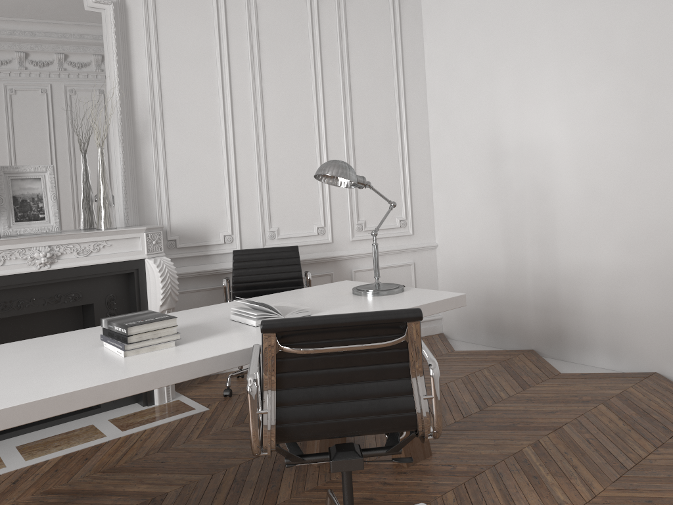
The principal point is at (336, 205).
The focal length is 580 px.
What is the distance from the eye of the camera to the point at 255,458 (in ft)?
9.38

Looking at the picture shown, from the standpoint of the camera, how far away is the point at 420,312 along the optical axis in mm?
1693

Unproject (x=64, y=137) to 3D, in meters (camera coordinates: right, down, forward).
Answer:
(-1.77, -0.44, 3.77)

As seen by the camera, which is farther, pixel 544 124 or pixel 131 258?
pixel 544 124

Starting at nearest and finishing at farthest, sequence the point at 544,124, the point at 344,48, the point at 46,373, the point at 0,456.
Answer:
the point at 46,373 → the point at 0,456 → the point at 544,124 → the point at 344,48

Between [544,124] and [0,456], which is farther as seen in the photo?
[544,124]

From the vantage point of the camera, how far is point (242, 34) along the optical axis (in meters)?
4.44

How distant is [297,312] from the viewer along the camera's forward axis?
8.23 feet

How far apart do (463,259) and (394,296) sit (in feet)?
7.06

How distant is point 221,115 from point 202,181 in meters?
0.51

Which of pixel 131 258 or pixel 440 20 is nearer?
pixel 131 258

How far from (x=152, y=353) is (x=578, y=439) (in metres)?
2.09

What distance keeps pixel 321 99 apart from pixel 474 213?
5.12ft

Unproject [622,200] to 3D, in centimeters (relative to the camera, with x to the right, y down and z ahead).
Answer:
(190, -3, 385)

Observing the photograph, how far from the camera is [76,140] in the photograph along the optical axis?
12.5ft

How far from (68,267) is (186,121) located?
54.4 inches

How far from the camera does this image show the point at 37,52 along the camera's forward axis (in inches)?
145

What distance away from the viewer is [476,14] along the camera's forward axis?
15.2 feet

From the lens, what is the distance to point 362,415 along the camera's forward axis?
5.82 ft

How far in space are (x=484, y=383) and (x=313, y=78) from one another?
261 cm

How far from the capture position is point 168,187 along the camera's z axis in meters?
4.20

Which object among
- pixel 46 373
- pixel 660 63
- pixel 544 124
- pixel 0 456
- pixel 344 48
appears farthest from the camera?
pixel 344 48

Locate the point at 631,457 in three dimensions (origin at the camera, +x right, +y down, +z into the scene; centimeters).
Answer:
(134, 114, 263)
